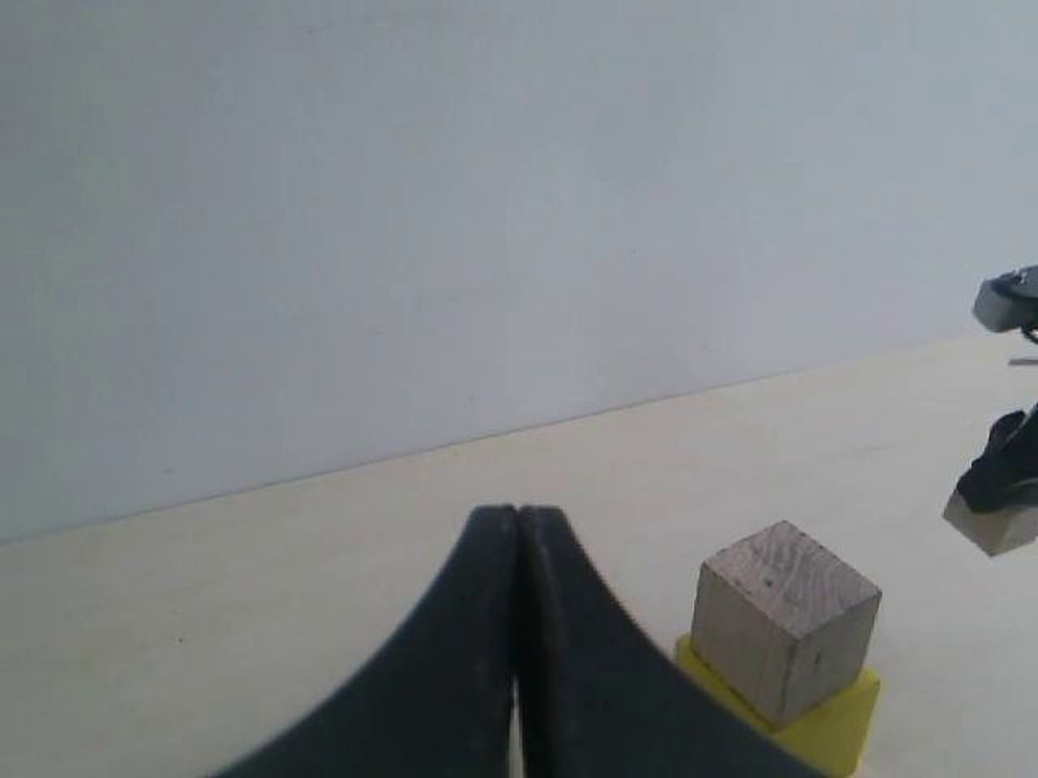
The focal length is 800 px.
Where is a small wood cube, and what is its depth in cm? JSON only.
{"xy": [784, 619], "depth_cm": 29.5}
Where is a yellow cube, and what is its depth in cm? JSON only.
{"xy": [827, 736], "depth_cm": 32.9}
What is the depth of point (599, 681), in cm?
7.3
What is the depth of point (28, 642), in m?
0.529
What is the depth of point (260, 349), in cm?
62.1
